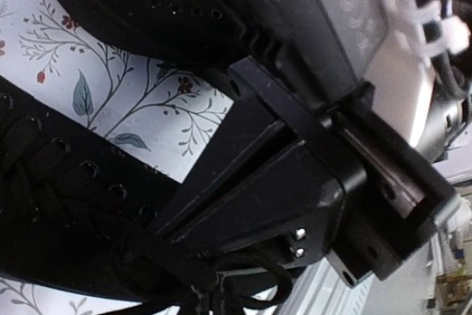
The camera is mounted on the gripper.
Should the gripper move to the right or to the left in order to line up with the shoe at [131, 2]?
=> Left
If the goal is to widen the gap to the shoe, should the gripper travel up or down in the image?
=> Down
